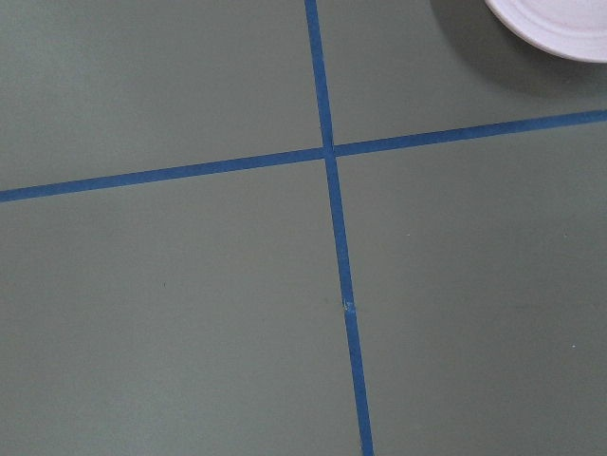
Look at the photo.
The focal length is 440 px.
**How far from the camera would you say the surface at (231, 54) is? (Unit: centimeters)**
approximately 38.7 cm

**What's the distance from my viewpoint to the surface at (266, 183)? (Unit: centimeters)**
approximately 38.7 cm

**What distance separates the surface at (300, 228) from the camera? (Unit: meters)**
approximately 0.386 m

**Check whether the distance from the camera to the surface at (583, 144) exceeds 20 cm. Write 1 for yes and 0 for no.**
1

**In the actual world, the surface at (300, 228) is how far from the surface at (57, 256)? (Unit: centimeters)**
approximately 22.1 cm

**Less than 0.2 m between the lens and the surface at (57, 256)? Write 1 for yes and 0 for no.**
0

